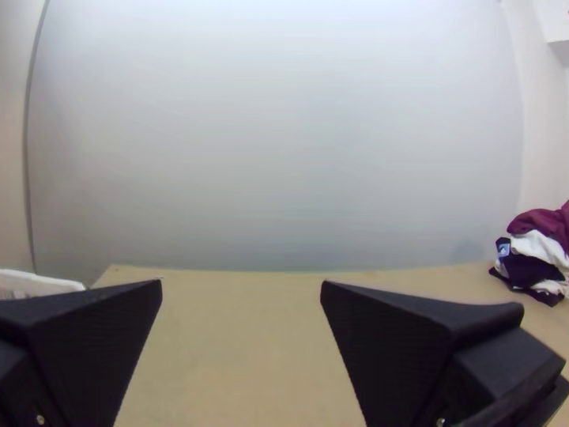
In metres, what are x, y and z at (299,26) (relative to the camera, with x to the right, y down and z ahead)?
(0.062, -0.497, 0.607)

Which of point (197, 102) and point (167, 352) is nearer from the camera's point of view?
point (167, 352)

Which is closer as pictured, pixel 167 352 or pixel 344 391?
pixel 344 391

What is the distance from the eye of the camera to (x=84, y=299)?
0.176ft

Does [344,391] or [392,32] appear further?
[392,32]

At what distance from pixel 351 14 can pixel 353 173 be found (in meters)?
0.471

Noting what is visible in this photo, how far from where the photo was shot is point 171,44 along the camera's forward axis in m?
0.558

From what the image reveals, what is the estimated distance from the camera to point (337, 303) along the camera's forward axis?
97 mm

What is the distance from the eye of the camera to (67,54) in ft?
1.609

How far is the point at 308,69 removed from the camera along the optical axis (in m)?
0.638

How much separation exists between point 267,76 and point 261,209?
339 millimetres

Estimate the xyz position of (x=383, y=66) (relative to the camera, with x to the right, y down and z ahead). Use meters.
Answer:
(0.301, -0.418, 0.669)

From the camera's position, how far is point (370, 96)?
2.233ft

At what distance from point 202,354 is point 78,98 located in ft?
2.314

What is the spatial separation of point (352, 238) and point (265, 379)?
1.745 feet

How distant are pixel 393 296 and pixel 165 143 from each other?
2.148 ft

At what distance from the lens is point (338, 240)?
0.744 metres

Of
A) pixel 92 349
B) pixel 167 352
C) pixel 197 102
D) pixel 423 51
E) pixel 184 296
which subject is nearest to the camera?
pixel 92 349

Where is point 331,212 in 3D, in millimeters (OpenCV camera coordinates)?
(126, -3, 724)

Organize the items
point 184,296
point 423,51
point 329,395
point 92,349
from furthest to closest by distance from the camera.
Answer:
point 423,51, point 184,296, point 329,395, point 92,349

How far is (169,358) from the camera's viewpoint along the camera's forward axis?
28.4 centimetres

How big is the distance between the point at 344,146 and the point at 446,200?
0.418 metres

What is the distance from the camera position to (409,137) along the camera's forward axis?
28.62 inches
